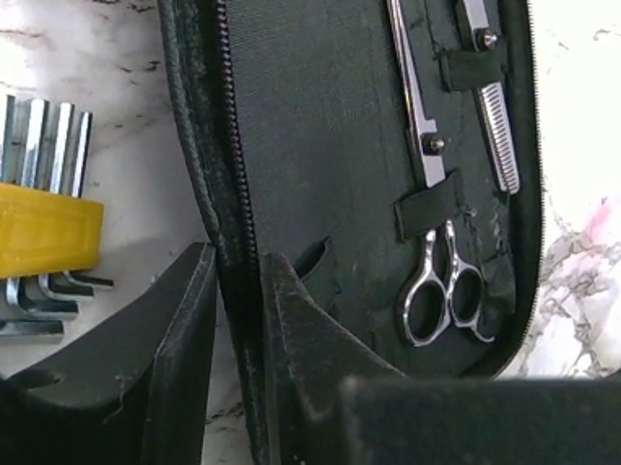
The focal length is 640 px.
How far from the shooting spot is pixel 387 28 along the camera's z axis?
0.735ft

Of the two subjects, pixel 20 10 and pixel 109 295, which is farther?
pixel 109 295

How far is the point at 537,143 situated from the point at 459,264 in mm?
69

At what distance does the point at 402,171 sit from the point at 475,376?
0.100 meters

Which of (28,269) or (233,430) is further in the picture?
(233,430)

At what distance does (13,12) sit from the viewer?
143 millimetres

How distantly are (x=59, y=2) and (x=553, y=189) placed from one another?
0.258m

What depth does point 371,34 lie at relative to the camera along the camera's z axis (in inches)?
8.60

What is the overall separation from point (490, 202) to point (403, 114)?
0.222 ft

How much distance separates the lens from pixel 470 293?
0.896ft

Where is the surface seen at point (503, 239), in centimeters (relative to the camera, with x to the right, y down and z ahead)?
(8.4, 0.3, 28.7)

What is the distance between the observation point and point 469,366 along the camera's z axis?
0.280 meters

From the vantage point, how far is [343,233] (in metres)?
0.216

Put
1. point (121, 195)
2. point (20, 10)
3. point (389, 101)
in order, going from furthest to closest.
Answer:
1. point (389, 101)
2. point (121, 195)
3. point (20, 10)

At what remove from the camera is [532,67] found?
10.79 inches

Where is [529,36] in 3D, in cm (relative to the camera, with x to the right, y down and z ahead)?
(9.2, -8.3, 27.0)

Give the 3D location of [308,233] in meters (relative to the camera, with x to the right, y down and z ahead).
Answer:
(-0.001, 0.000, 0.202)

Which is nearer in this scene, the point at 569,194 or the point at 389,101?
the point at 389,101

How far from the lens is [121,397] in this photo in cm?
6.4

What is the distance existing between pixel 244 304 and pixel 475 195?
13.9 centimetres

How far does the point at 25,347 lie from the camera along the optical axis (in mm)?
156

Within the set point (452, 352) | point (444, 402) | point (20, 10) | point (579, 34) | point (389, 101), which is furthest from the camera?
point (579, 34)

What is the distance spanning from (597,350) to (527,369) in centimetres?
7.8
